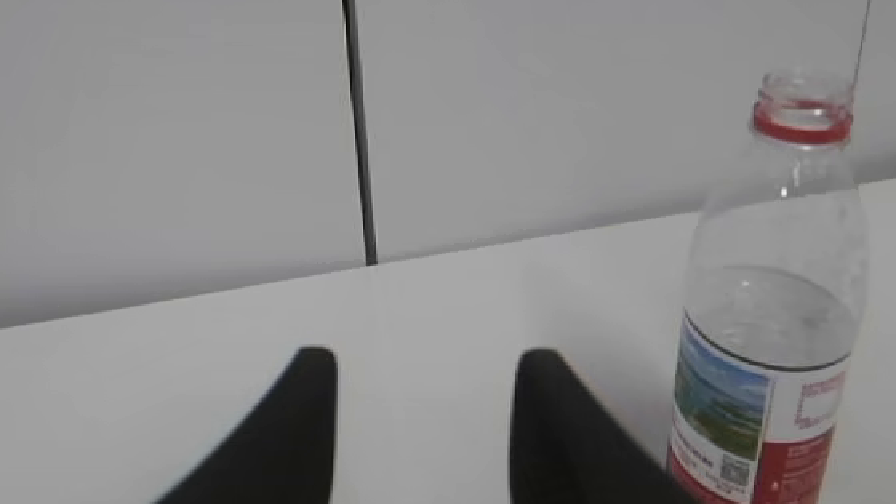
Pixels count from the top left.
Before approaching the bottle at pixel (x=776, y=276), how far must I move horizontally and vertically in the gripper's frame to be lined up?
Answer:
0.123 metres to the right / 0.059 metres down
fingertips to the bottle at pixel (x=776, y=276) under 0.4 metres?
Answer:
yes
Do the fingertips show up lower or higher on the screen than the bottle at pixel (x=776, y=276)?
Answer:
lower
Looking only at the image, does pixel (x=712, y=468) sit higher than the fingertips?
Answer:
no
